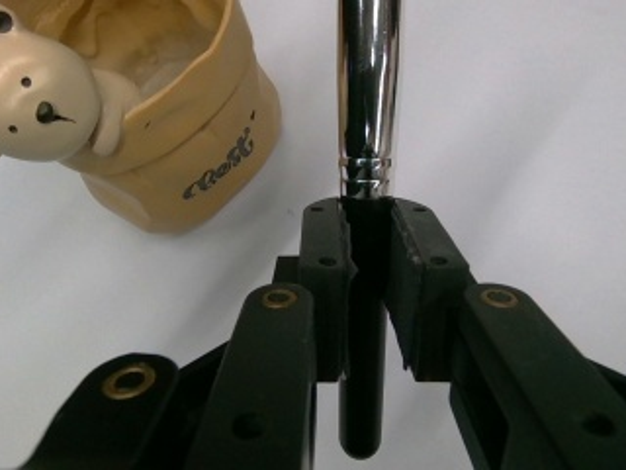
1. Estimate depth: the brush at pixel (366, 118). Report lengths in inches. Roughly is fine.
3
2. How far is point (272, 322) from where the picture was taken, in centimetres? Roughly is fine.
6
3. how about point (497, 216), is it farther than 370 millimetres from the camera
No.
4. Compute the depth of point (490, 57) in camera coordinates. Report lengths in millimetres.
184
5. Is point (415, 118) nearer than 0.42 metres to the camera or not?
Yes.
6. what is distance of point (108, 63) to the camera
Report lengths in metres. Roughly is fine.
0.17
